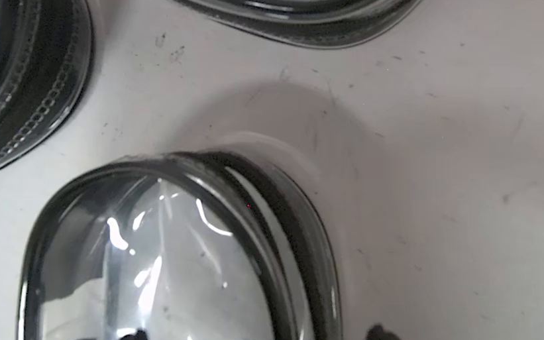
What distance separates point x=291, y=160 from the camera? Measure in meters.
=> 0.132 meters
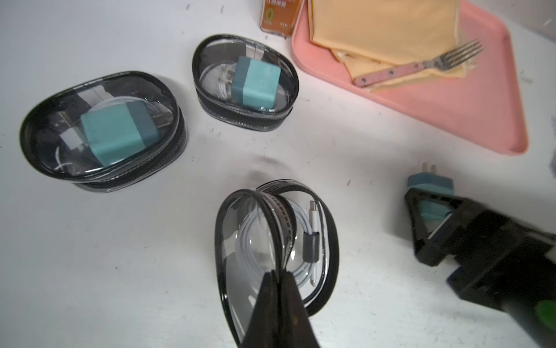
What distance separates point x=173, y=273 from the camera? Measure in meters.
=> 0.166 meters
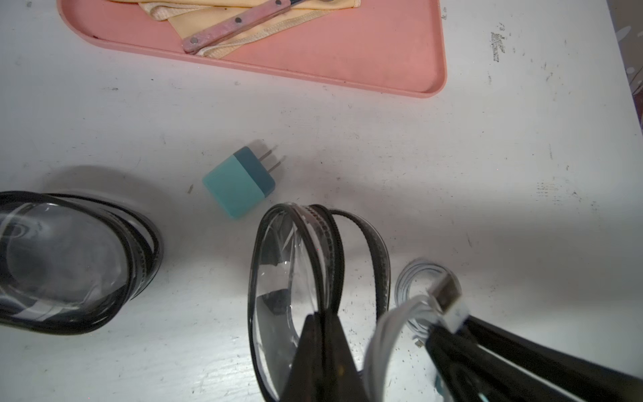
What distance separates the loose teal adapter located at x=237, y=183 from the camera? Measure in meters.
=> 0.183 meters
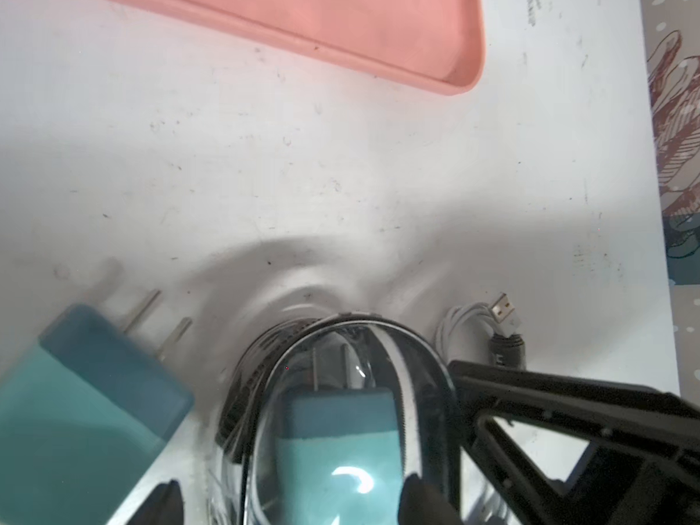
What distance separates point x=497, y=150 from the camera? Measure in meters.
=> 0.282 meters
